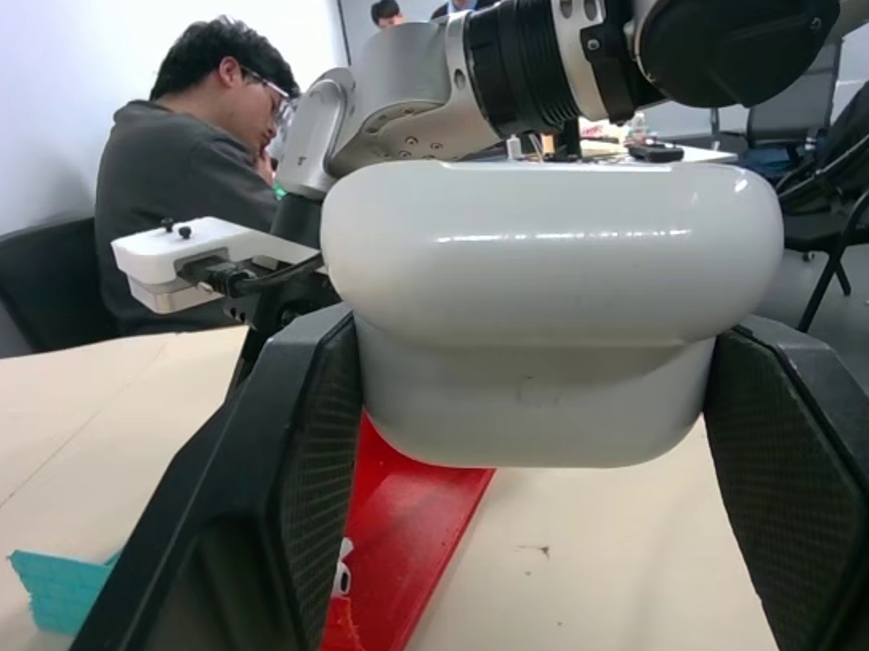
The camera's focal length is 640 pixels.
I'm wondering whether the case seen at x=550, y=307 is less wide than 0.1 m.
Yes
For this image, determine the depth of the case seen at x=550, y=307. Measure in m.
The case seen at x=550, y=307 sits about 0.074 m away.
